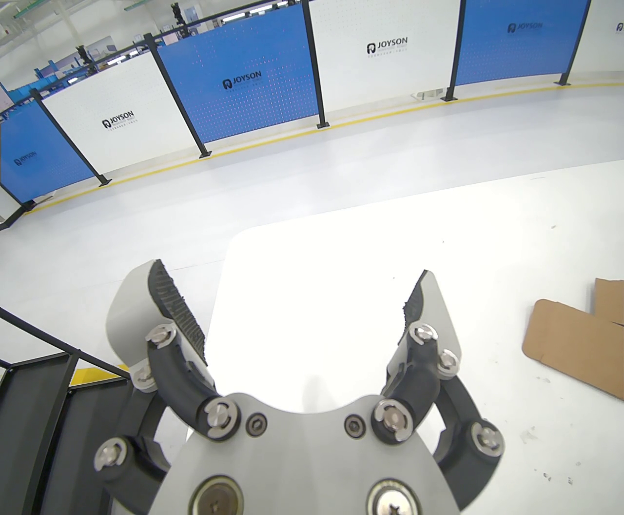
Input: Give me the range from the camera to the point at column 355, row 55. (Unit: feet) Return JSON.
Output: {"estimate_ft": 7.0}
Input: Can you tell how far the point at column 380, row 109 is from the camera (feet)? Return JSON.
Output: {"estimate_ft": 8.5}
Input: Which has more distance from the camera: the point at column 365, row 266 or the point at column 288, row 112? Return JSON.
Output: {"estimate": "point at column 288, row 112"}
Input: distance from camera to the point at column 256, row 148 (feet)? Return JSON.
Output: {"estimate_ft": 8.5}
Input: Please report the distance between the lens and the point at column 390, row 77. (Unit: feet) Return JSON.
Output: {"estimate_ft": 7.5}
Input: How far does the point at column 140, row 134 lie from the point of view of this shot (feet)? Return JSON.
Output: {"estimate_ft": 8.2}
